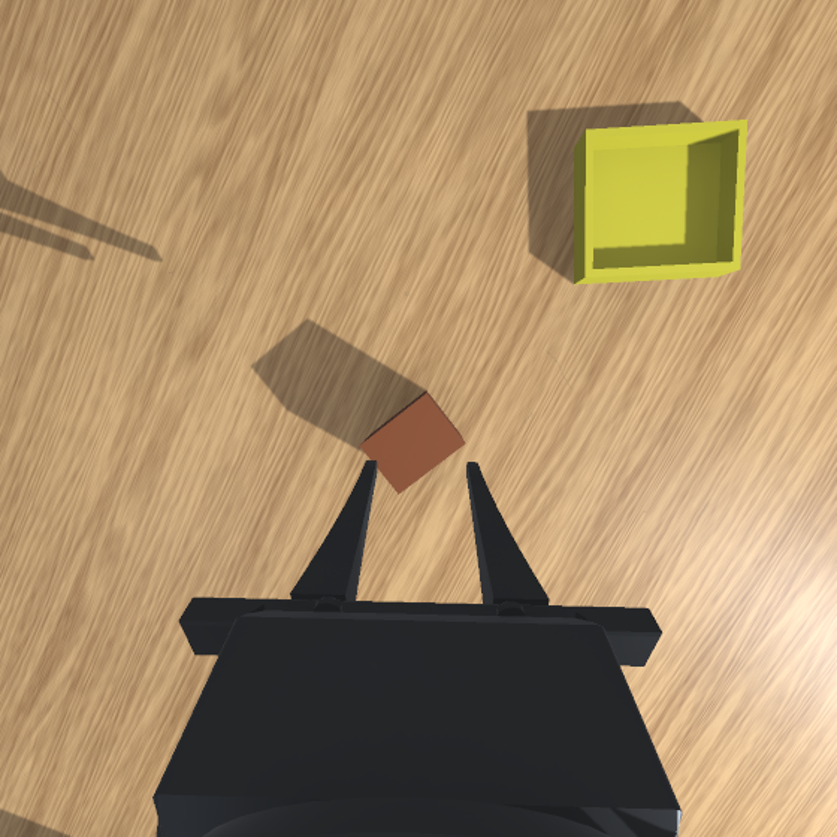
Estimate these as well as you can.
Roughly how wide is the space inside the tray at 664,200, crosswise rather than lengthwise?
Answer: 6.0 cm
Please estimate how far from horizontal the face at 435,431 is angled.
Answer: 0°
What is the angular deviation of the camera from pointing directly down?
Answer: 7°
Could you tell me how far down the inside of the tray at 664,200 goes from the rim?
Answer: 1.1 cm
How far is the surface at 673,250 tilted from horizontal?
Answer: 0°
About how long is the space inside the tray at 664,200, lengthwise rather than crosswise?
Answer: 6.7 cm
